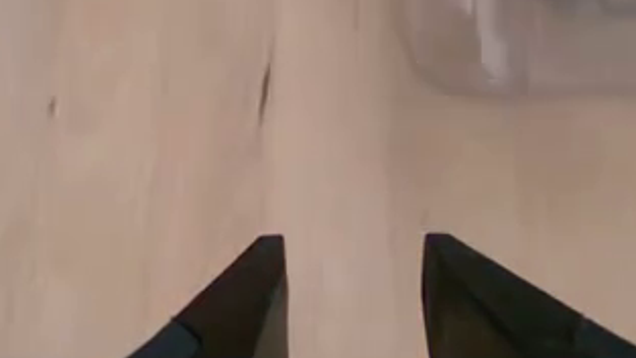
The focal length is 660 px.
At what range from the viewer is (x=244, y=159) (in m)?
0.260

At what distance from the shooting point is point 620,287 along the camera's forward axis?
0.246 m

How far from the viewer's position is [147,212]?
0.827 ft

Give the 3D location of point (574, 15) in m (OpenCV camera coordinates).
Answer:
(0.108, -0.069, 0.283)

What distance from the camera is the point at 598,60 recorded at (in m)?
0.276

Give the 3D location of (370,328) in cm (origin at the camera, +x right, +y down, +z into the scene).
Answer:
(1.9, 5.4, 23.9)

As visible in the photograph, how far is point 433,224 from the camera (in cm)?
25.2

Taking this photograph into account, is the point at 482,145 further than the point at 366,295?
Yes

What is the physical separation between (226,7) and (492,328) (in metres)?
0.233

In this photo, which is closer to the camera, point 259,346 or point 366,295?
point 259,346

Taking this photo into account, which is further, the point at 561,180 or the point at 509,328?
the point at 561,180

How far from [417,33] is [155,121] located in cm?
11.5

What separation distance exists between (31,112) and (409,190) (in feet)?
0.514

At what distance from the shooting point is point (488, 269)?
0.093 metres

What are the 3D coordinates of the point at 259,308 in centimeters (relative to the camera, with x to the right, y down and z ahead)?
(-0.7, 1.5, 7.7)

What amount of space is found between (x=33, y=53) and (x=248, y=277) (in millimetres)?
229

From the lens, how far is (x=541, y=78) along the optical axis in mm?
273

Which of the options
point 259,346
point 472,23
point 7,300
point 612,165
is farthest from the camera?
point 472,23

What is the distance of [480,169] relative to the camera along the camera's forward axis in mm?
260

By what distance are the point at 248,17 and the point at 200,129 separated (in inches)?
2.18

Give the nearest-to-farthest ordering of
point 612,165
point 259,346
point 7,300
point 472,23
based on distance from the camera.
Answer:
point 259,346 → point 7,300 → point 612,165 → point 472,23

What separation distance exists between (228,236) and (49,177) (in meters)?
0.076

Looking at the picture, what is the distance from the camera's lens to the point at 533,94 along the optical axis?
0.270 metres
